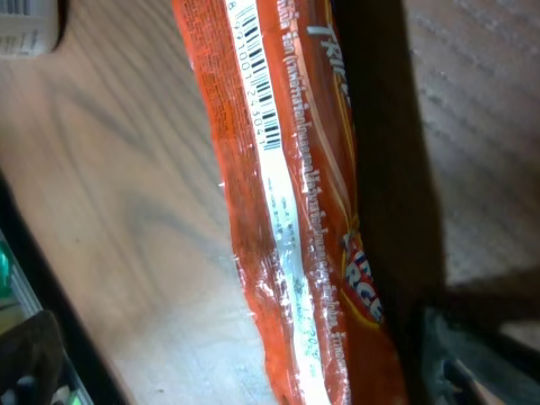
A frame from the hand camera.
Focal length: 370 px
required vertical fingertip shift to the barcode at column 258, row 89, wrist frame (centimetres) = up by 6.0
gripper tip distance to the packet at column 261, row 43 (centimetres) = 7.1
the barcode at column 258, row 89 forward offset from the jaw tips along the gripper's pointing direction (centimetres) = 1.1
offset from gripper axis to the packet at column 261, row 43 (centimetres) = right by 0.6, then up by 6.9
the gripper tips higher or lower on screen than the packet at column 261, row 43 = lower
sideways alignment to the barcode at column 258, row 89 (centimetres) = right by 0.5
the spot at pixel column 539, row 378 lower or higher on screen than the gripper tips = lower
